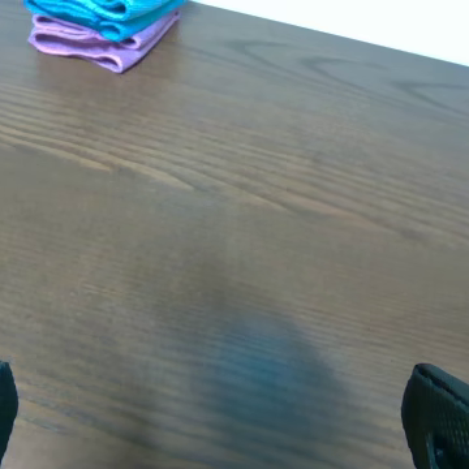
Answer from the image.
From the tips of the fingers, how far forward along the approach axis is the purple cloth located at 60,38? 38 cm.
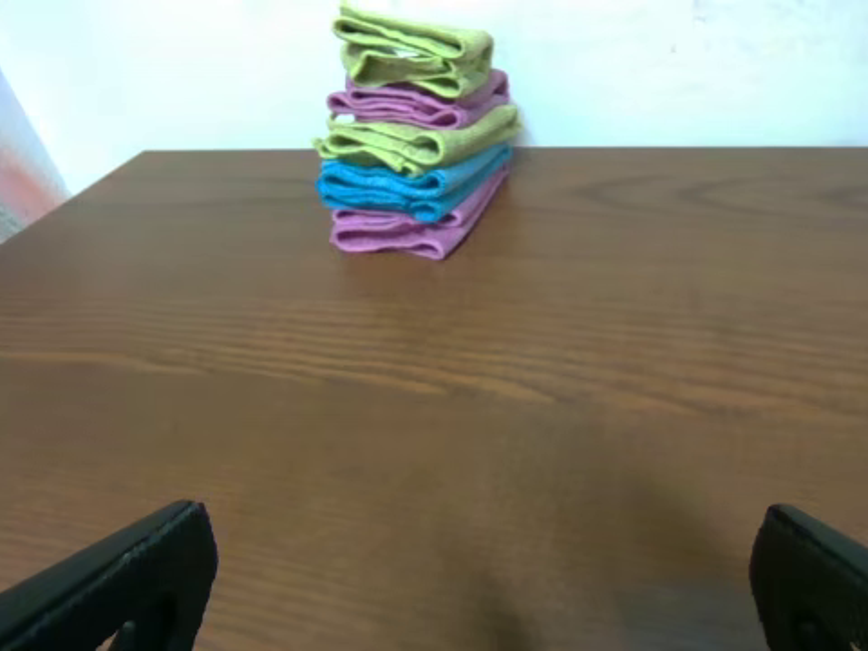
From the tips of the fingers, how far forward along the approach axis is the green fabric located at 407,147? 37 cm.
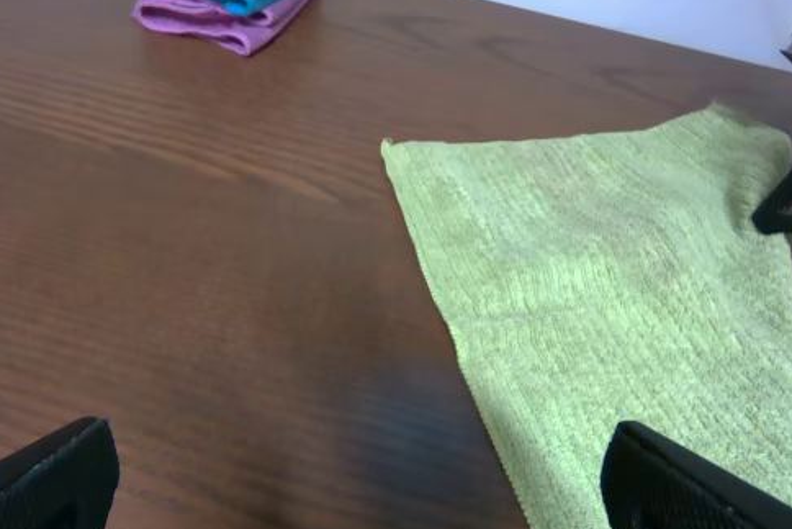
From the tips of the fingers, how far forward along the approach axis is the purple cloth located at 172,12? 38 cm.
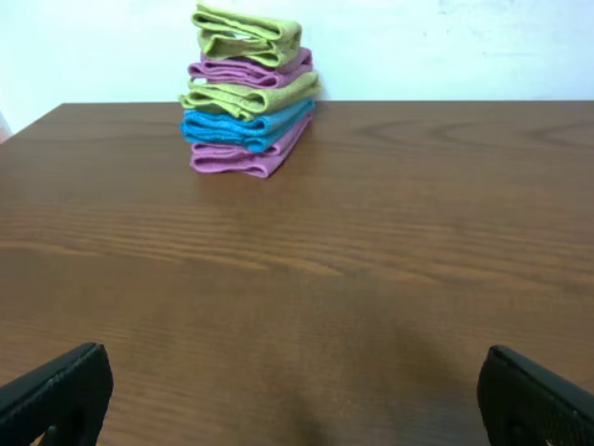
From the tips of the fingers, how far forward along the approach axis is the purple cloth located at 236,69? 40 cm.
